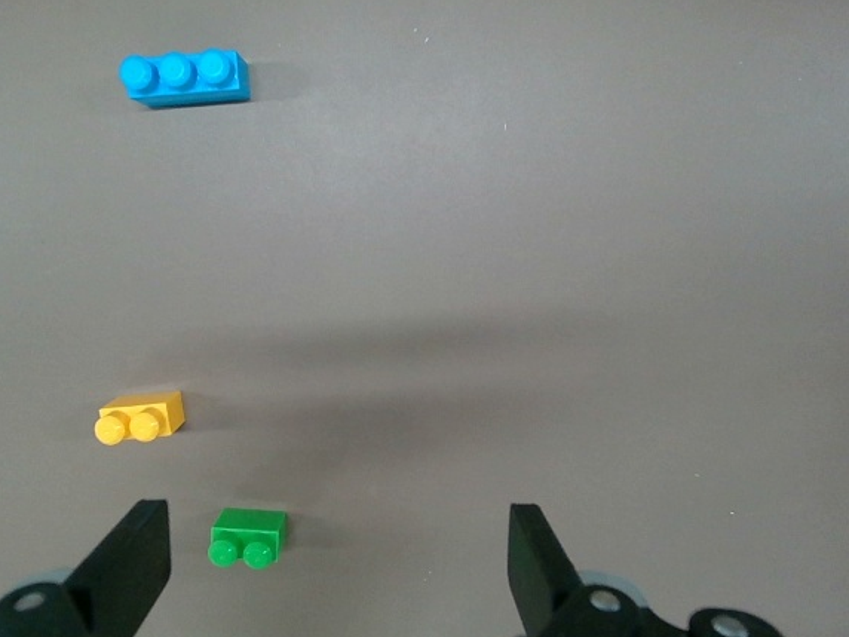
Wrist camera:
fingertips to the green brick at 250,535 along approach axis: 34.7 centimetres
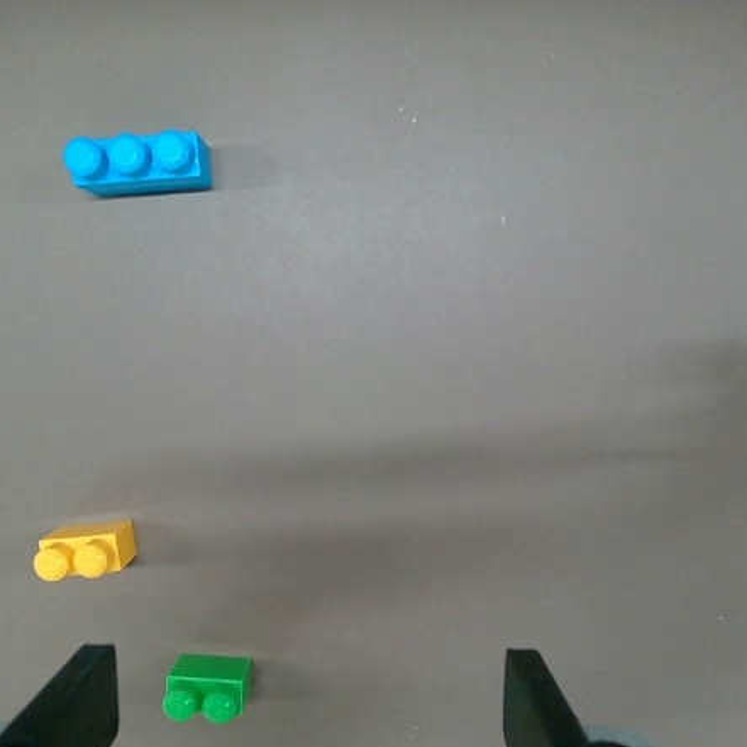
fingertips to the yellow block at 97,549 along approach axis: 33.0 centimetres
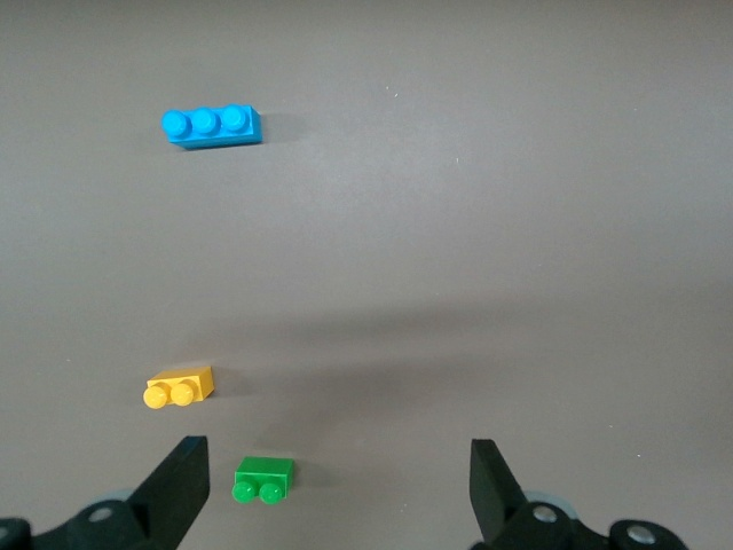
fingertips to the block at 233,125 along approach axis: 31.9 centimetres
